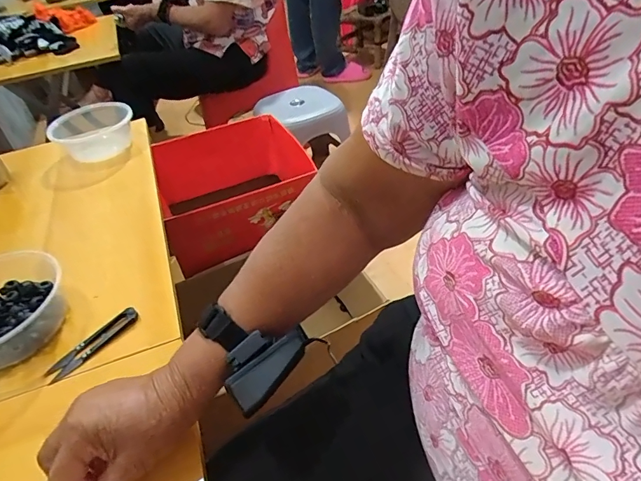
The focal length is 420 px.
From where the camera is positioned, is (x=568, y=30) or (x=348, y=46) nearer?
(x=568, y=30)

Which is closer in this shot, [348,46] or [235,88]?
[235,88]

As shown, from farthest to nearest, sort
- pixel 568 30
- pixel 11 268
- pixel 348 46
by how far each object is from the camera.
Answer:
pixel 348 46, pixel 11 268, pixel 568 30

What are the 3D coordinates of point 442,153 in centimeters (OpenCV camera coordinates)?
(7.3, -5.2, 25.2)

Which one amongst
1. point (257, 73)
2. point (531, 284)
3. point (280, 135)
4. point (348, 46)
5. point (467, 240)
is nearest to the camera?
point (531, 284)

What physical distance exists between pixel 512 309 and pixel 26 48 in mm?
1477

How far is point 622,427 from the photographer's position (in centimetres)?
18.2

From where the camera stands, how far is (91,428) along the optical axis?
0.951ft

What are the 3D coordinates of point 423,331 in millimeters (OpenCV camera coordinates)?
(88, 78, 363)

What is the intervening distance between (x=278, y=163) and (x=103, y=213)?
60.8 cm

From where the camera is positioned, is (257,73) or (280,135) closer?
(280,135)

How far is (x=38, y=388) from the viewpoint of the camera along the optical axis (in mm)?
404

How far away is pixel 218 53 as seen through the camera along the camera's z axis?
1.377m

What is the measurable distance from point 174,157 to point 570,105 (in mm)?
1029

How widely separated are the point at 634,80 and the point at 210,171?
1088 mm

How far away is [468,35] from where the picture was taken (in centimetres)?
19.0

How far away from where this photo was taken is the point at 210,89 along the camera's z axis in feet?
4.815

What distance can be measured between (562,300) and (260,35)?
1.447 m

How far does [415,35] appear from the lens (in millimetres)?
235

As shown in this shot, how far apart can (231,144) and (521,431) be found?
1.061 meters

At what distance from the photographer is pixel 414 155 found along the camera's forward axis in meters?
0.262

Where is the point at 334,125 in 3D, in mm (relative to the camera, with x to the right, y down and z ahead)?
(41, -360, 1305)

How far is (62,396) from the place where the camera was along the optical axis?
40.0 centimetres
